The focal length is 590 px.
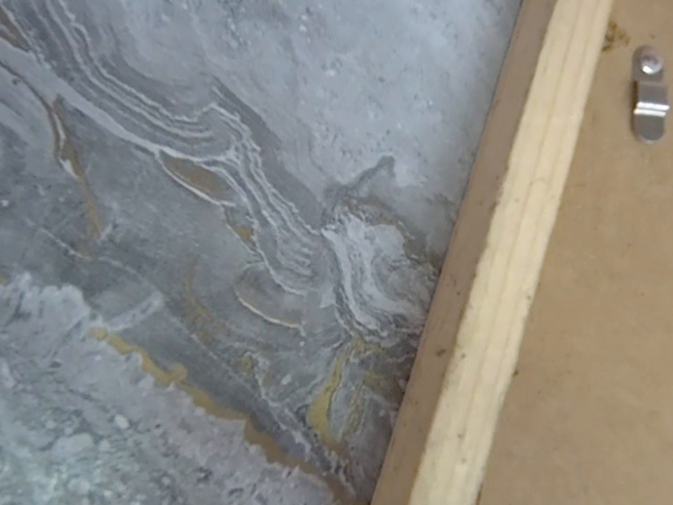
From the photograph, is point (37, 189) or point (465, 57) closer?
point (37, 189)

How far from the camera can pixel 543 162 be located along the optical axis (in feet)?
0.42

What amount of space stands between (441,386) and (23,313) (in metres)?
0.08

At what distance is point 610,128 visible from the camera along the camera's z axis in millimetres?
146

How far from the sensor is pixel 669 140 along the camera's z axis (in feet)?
0.49

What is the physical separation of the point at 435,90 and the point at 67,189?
0.08m

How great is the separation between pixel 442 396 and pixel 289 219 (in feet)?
0.16

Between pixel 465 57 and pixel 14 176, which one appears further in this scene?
pixel 465 57

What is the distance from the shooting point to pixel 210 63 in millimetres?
133

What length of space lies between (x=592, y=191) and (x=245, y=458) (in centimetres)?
10.0

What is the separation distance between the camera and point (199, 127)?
131 millimetres

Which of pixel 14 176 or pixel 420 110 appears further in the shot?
pixel 420 110

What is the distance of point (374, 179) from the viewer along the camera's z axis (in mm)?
138

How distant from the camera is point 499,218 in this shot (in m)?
0.12

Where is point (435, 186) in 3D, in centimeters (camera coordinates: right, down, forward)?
(2.4, -1.4, 14.1)

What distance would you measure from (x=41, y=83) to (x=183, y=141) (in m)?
0.03

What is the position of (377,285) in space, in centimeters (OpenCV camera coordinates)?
(1.0, 0.8, 13.5)

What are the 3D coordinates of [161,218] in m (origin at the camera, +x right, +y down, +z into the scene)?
(-0.035, -0.006, 0.127)

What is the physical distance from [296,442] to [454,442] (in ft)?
0.11

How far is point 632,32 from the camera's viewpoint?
15.2cm

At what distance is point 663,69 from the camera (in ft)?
0.50
